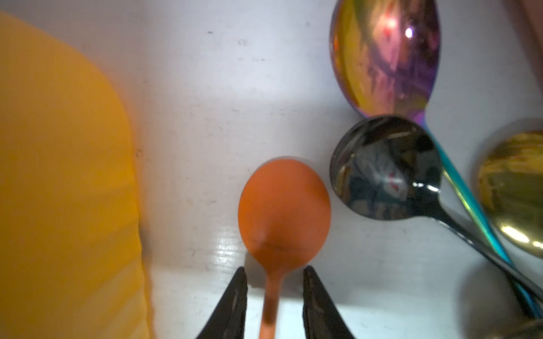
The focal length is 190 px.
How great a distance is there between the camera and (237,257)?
3.72 inches

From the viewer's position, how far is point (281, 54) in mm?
78

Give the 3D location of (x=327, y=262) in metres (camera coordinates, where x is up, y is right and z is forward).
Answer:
(-0.042, 0.028, 0.092)

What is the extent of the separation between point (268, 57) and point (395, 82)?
0.05 m

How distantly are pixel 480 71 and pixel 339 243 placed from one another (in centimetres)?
8.6

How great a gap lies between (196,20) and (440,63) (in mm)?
99

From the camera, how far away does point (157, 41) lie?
0.264 ft

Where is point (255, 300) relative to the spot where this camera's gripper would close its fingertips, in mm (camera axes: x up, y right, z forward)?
(-12, -8, 2)

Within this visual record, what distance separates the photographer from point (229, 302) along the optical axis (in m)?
0.07

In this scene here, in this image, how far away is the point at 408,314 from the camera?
0.304ft

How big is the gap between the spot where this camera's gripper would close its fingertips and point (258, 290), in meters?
0.01

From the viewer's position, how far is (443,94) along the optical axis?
0.252 ft

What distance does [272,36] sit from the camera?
77 mm

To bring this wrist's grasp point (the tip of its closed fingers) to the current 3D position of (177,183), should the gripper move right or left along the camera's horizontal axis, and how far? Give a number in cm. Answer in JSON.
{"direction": "left", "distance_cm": 4.5}

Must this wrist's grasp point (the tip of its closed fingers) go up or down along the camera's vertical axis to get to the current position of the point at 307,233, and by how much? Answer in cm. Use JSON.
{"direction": "up", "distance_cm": 2.5}

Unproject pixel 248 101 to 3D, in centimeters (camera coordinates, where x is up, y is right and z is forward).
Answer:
(2.7, -0.9, 8.2)

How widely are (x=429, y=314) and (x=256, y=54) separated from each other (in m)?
0.14

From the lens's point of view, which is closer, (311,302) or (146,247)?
(311,302)

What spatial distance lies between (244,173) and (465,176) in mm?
95

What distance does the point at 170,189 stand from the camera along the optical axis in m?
0.09

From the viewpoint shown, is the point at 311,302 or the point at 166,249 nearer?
the point at 311,302

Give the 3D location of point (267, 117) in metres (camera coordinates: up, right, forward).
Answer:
(0.021, -0.001, 0.083)

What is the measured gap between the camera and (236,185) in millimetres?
89
